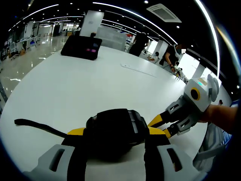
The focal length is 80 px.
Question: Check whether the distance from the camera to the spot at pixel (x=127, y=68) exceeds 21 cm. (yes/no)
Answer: yes

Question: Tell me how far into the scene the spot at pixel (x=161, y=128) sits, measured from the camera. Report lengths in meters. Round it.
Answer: 0.20 m

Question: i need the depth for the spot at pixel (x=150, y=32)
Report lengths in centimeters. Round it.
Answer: 461 cm

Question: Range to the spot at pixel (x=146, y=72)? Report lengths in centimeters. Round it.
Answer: 60 cm

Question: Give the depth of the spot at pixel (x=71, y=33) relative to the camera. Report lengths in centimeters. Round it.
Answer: 351 cm

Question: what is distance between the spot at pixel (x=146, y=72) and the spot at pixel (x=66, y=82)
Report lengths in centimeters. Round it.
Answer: 56 cm

